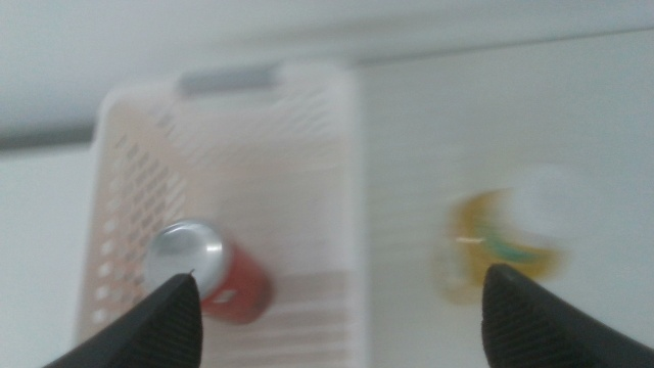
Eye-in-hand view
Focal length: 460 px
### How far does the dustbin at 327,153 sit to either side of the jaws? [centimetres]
0.3 left

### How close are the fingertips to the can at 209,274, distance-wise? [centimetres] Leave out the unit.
20.8

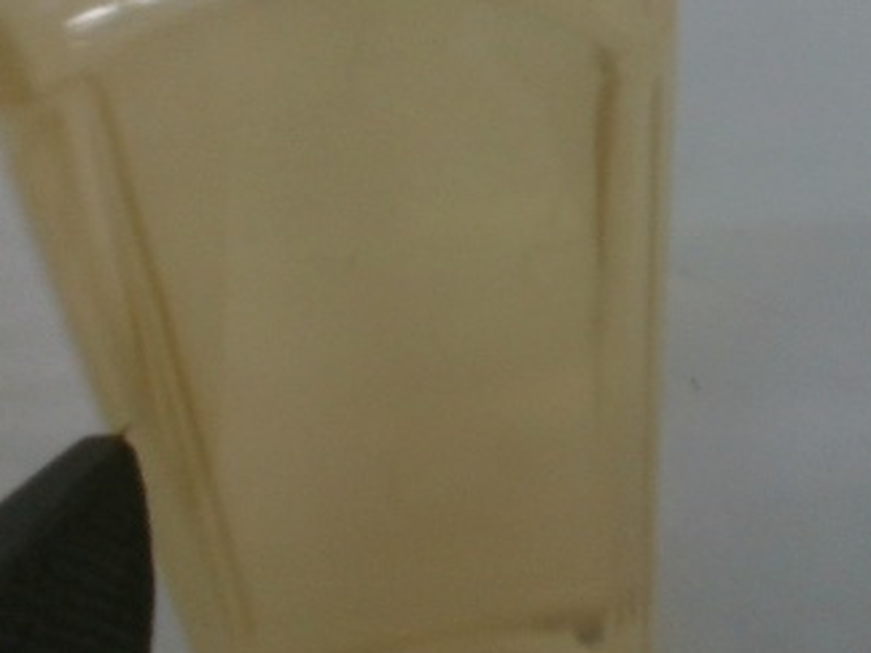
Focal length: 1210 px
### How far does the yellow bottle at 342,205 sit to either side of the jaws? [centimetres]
3.5 left

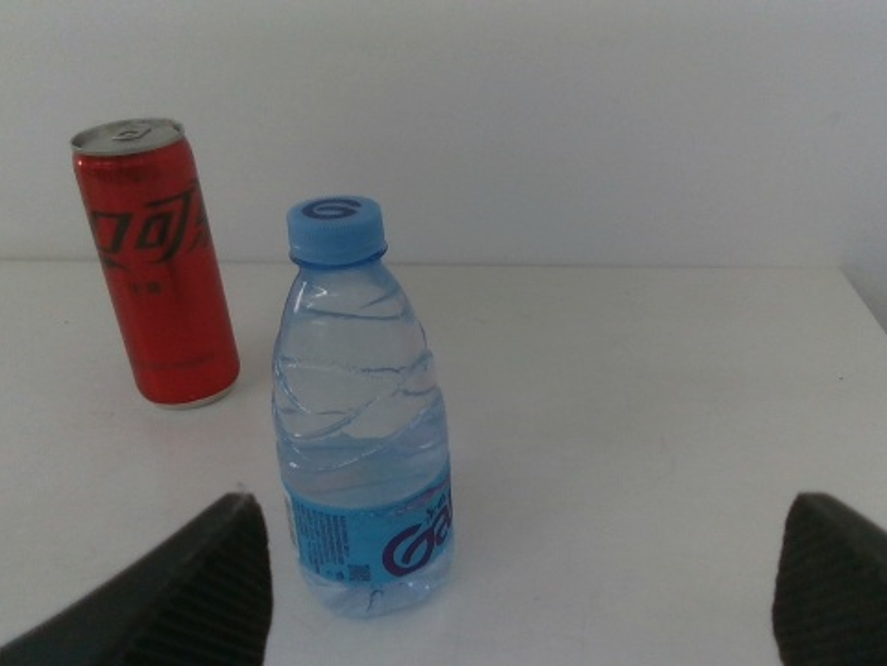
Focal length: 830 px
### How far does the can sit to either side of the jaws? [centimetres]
17.2 left

